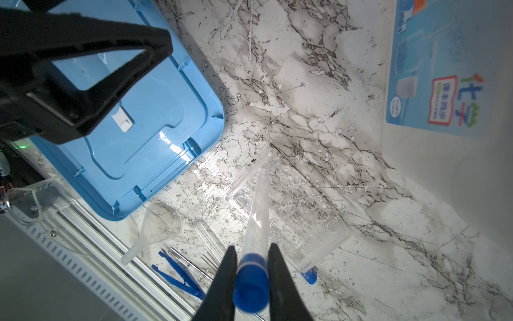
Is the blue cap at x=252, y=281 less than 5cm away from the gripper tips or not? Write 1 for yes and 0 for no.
1
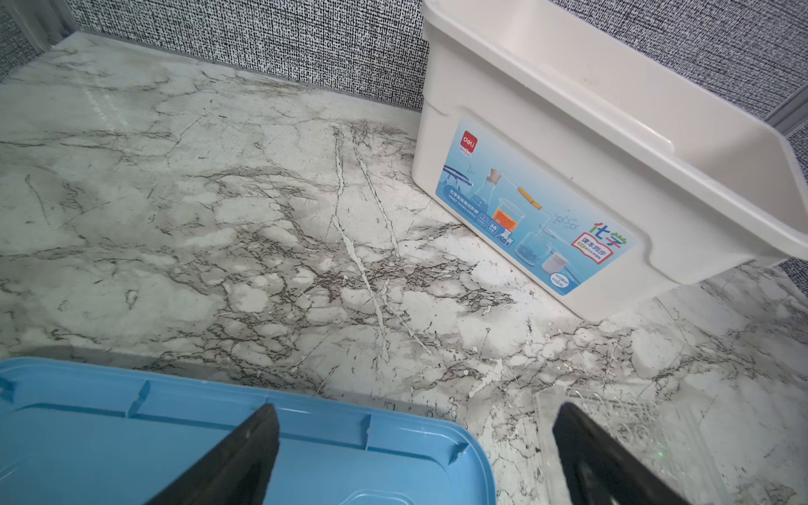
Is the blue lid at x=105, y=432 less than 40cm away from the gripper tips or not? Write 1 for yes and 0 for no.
1
